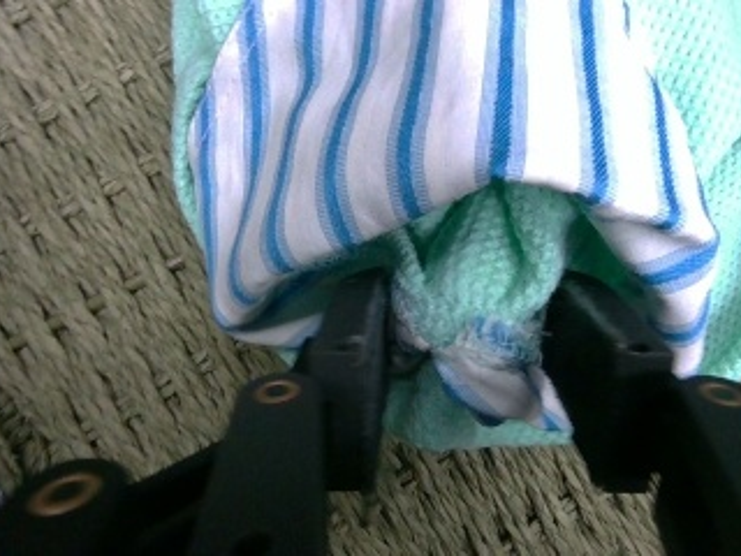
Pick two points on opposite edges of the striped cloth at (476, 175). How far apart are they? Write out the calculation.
Real size: about 8.9 cm
Edge pixels: (189, 155), (699, 191)
Size in the image = sqrt((699 - 189)^2 + (191 - 155)^2) = 511 px
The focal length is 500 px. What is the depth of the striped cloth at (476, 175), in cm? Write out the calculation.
Depth = focal length * real size / size in the image = 500 * 8.9 / 511 = 8.7 cm
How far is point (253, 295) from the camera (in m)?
0.087
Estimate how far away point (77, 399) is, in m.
0.125
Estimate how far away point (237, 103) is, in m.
0.093
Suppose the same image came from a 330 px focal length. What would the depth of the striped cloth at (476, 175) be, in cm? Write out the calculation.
Depth = focal length * real size / size in the image = 330 * 8.9 / 511 = 5.7 cm
